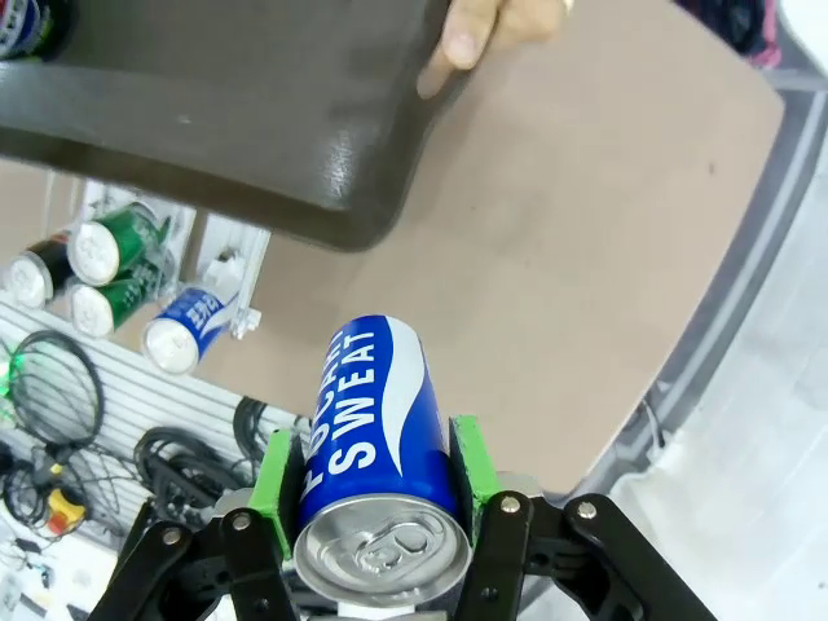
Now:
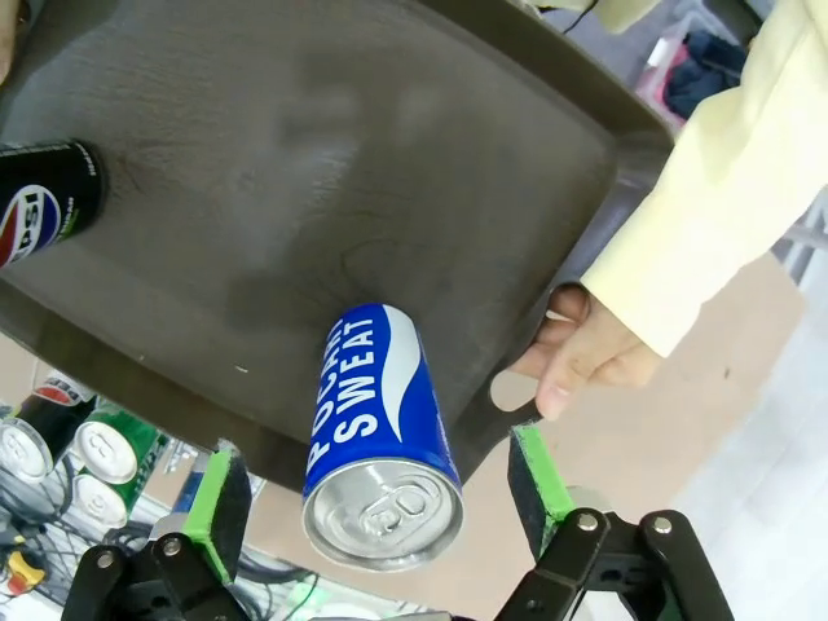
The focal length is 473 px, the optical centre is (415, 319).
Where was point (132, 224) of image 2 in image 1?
[112, 42]
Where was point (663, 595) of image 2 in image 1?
on the gripper
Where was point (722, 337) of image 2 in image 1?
[695, 129]
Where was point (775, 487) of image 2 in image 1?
[819, 364]
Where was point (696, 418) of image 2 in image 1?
[691, 219]
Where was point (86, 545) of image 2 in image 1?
[120, 469]
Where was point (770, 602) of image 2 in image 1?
out of view
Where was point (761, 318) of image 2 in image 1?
[735, 114]
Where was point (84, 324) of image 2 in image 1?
[77, 134]
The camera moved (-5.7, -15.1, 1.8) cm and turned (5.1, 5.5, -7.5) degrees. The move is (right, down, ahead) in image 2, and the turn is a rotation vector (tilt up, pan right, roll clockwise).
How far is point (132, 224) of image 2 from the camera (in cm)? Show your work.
In image 1: (112, 42)
Lens distortion: too large to triangulate
Depth by eye ≈ 22.1 cm
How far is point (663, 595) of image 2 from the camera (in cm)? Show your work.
In image 1: it moves with the camera, so can't triangulate
Depth by eye ≈ 8.1 cm
